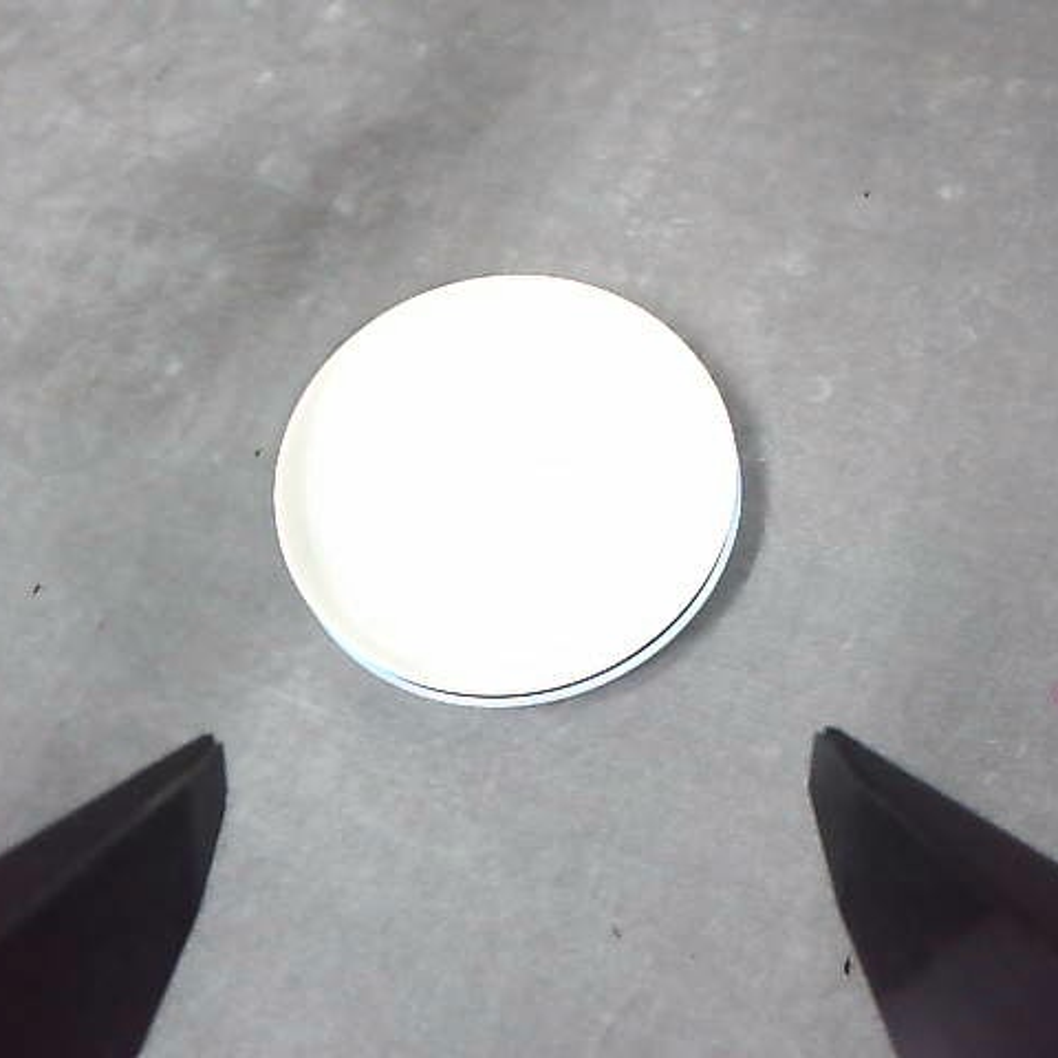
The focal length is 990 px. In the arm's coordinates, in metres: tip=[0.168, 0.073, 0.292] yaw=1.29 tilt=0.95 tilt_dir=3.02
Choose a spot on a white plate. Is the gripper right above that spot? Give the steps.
White plate: pixel (508, 472)
Where the gripper would land: (676, 1019)
Offset right in the picture ≈ -0.058 m
Offset up in the picture ≈ 0.228 m
Picture right, in the arm's axes = (cos(yaw), sin(yaw)) = (cos(1.29), sin(1.29)) = (0.277, 0.961)
Picture up, in the arm's axes = (-sin(yaw), cos(yaw)) = (-0.961, 0.277)
Move = offset right × picture right + offset up × picture up = -0.058 × (0.277, 0.961) + 0.228 × (-0.961, 0.277) = (-0.235, 0.007) m
Target = tip + move = (0.168, 0.073) + (-0.235, 0.007) = (-0.067, 0.080) m
Distance to move = √((-0.235)² + 0.007²) = 0.235 m
Lined up (within 0.02 m)? 0.235 ≥ 0.02, so no
